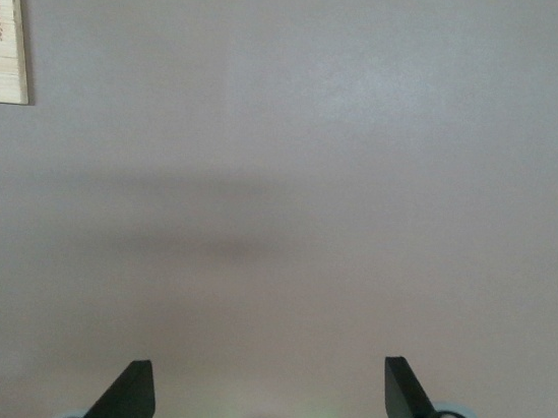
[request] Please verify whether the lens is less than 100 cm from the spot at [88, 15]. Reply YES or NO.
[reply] YES
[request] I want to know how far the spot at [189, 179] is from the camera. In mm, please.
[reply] The spot at [189, 179] sits about 618 mm away.
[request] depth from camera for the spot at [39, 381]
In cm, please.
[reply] Approximately 70.2 cm.
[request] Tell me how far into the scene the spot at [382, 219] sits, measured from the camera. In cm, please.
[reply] 61.5 cm.
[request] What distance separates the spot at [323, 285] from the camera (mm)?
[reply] That's 641 mm.
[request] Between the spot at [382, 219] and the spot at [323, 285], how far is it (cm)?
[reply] 14.4 cm or so.
